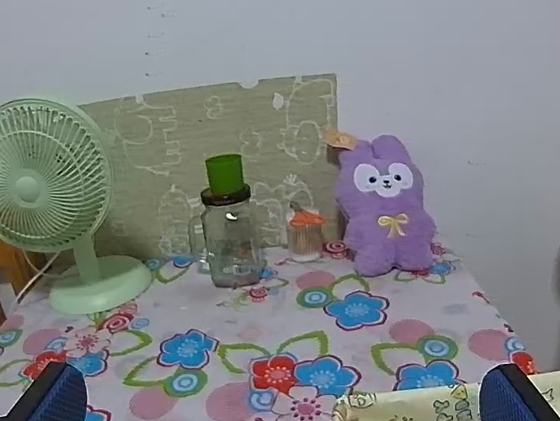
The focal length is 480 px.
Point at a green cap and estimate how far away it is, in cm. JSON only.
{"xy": [225, 175], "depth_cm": 66.8}
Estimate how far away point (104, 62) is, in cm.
72.7
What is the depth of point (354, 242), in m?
0.71
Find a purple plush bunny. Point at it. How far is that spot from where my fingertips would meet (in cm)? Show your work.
Where the fingertips would meet: pixel (285, 363), depth ~ 12.9 cm
Purple plush bunny: pixel (386, 207), depth ~ 69.6 cm
Ahead = object depth - fingertip depth = 69.6 - 12.9 = 56.7 cm
Right of the fingertips ~ 15.3 cm
Down from the fingertips ~ -7.1 cm
Distance = sqrt(ahead**2 + right**2 + down**2) = sqrt(56.7**2 + 15.3**2 + (-7.1)**2) = 59.2 cm
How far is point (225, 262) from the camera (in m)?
0.70
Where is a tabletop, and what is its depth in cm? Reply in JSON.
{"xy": [224, 390], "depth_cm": 49.3}
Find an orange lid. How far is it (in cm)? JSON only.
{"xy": [306, 218], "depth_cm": 73.3}
